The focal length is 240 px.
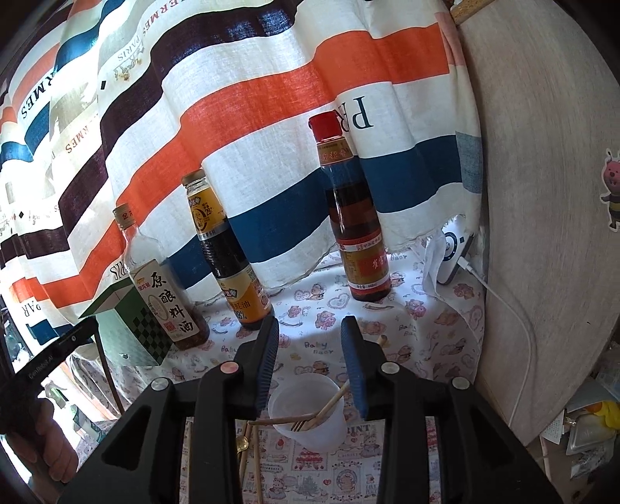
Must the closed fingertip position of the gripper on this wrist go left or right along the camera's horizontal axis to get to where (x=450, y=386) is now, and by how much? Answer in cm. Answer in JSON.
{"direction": "right", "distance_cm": 4.5}

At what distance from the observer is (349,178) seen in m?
0.269

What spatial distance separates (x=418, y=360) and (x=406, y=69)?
39.2cm

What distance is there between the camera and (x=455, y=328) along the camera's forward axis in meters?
0.302

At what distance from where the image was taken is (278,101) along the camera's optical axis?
239mm

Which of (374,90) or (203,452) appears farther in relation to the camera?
(374,90)

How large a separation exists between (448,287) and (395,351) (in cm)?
12.4

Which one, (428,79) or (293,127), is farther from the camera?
(293,127)

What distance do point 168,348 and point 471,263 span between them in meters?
0.518

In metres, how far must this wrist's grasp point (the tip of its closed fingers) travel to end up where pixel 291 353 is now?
0.220

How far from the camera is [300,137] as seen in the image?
27.0 centimetres

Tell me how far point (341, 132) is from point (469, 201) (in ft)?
0.562

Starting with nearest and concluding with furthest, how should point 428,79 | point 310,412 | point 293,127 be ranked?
point 428,79 < point 293,127 < point 310,412

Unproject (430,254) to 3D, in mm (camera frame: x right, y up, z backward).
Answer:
(163, 9, -295)

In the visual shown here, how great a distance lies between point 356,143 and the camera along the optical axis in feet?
0.767

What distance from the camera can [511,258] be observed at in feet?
0.635

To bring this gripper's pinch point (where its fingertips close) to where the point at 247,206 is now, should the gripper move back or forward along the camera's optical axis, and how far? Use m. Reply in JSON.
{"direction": "forward", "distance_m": 0.126}

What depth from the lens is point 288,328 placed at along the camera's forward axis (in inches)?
13.17

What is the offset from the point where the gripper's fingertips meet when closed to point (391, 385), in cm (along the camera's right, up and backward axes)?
(2.5, -0.4, 6.2)

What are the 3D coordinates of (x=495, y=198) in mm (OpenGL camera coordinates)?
(205, 70, -199)

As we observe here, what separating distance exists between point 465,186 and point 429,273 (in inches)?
5.11

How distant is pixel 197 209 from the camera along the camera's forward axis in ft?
0.901

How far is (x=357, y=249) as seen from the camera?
29.6 cm

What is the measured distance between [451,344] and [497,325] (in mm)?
97

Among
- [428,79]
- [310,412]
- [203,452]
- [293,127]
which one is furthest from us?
[310,412]

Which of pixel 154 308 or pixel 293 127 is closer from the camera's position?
pixel 293 127

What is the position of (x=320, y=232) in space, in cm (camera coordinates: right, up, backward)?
(1.4, 3.9, -31.4)
